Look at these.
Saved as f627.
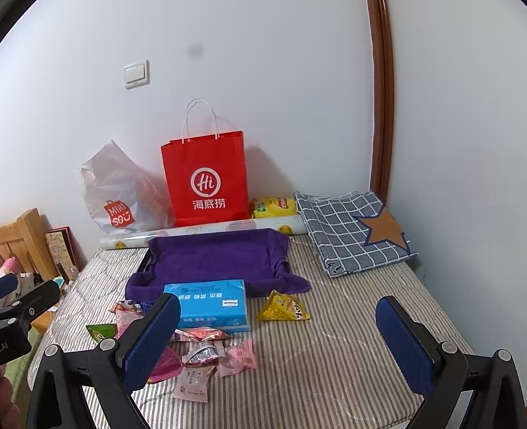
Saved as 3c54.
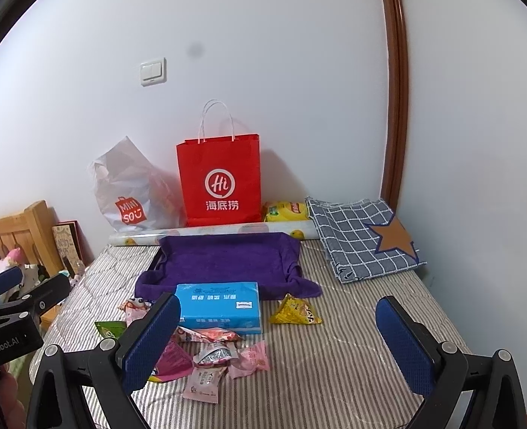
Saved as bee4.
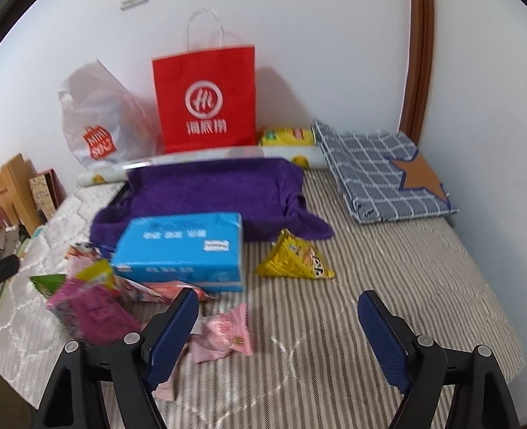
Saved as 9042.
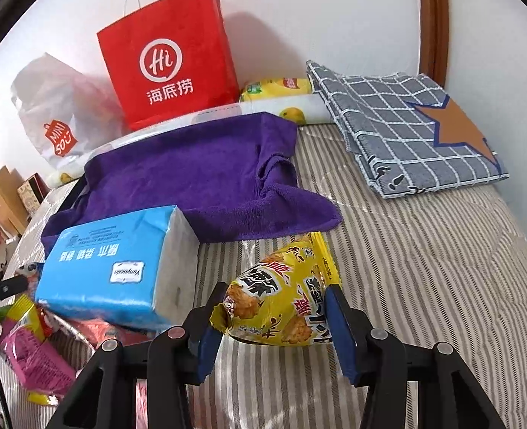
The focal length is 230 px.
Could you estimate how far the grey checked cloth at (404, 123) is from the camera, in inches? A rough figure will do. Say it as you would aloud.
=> eleven inches
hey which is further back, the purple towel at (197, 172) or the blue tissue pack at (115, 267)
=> the purple towel
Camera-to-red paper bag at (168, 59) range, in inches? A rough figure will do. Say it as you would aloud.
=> twelve inches
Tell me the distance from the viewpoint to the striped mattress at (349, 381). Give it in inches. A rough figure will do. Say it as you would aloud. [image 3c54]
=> eleven inches
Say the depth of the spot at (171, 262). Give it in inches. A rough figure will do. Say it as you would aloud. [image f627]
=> twenty-two inches
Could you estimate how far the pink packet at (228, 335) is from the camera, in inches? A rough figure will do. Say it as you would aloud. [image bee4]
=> seven inches
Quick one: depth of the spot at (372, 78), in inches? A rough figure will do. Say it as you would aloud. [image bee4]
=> twenty-one inches
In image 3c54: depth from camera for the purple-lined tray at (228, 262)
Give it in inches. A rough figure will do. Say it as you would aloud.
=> twenty-two inches
